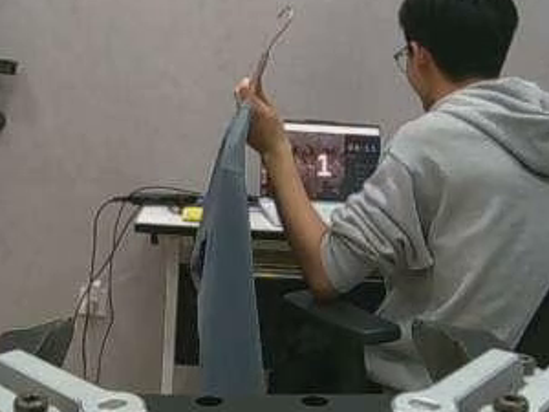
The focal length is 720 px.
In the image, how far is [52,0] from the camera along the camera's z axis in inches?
82.51

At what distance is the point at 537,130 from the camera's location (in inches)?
44.32

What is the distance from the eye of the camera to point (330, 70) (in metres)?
2.205

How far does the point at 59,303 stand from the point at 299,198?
4.182ft

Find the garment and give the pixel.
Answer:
(229, 271)

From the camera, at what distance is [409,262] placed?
3.831ft

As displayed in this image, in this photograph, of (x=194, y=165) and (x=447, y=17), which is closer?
(x=447, y=17)

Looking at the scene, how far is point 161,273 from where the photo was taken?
223.0cm

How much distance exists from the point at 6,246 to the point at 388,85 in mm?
1291

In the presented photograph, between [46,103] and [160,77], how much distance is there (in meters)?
0.359

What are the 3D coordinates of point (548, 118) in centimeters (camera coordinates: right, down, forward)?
(41.5, -13.5, 112.4)

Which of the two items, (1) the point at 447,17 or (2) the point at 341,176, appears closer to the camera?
(1) the point at 447,17

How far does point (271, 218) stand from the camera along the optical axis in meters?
1.779

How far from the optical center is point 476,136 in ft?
3.744

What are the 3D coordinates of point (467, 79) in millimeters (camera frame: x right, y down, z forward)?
(328, -217, 1247)

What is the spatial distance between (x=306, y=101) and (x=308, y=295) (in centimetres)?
108.0

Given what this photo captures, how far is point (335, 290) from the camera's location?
122.1cm
